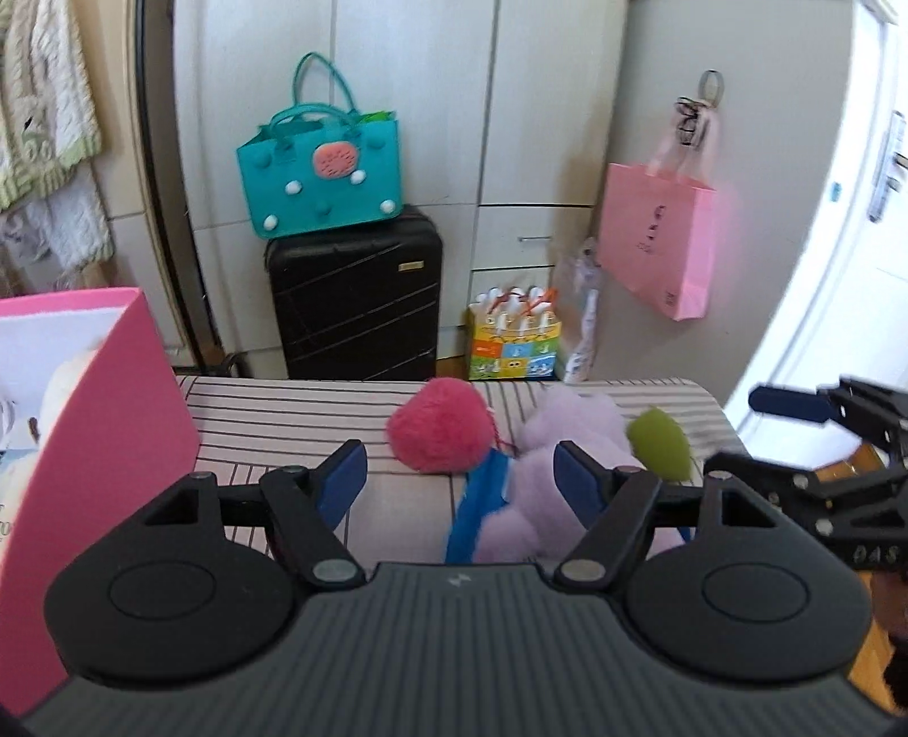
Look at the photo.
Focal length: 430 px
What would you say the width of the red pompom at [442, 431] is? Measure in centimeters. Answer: about 5.6 cm
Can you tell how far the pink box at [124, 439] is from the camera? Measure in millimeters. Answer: about 138 mm
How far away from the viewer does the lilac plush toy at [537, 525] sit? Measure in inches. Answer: about 6.6 in
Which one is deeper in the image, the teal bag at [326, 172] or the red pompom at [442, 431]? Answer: the teal bag
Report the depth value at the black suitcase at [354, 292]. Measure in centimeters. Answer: about 80.6 cm
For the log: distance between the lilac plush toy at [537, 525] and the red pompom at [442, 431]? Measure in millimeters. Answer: about 73 mm
